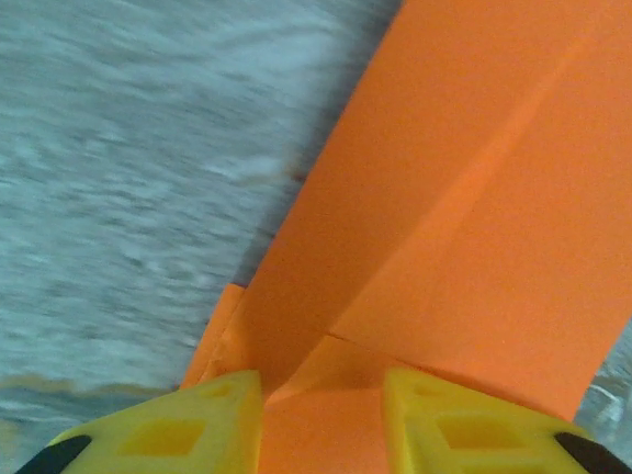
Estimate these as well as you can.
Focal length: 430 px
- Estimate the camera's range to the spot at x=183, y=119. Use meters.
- Approximately 0.08 meters
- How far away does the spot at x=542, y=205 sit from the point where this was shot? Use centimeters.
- Approximately 10 centimeters
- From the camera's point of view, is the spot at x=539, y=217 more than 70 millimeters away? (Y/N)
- Y
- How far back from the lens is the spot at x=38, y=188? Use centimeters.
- Approximately 7 centimeters
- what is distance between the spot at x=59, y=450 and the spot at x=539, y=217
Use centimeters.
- Approximately 10 centimeters
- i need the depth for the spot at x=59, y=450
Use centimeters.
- Approximately 6 centimeters
